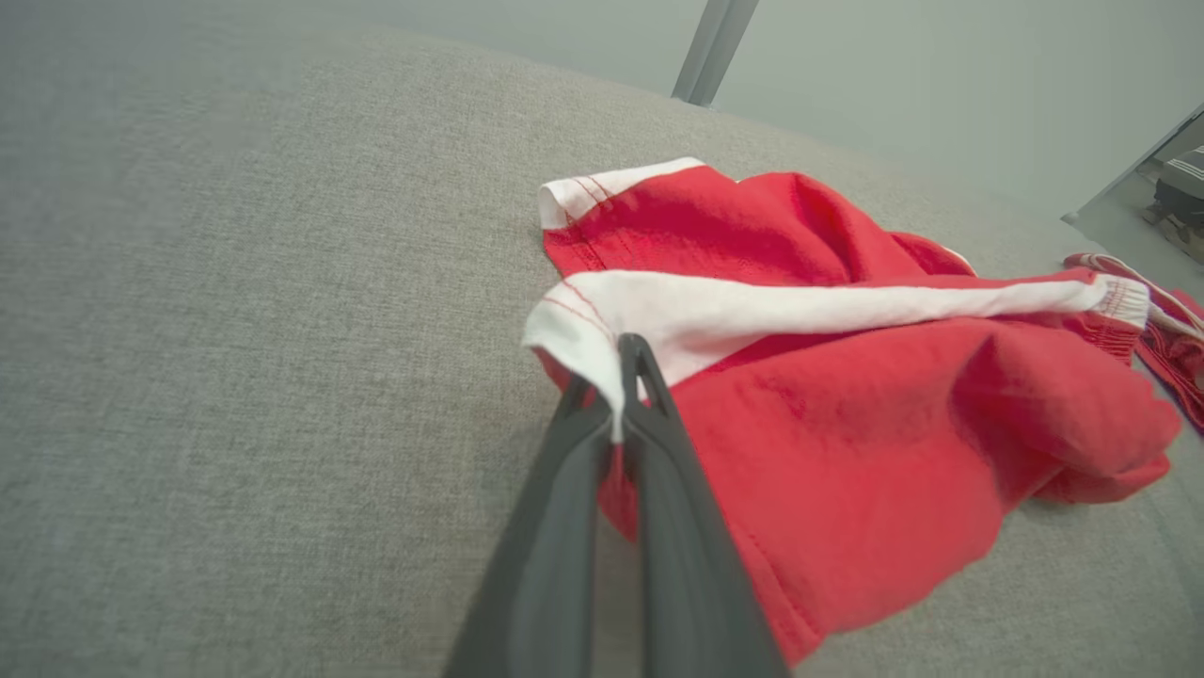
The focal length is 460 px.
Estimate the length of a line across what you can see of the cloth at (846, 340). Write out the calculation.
True span ≈ 17.9 cm
Opposite edges: (764, 175), (960, 567)
Apparent span = √((960 - 764)² + (567 - 175)²) = 438 px
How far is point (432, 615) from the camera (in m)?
0.110
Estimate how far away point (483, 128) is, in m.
0.234
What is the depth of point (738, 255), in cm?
19.9
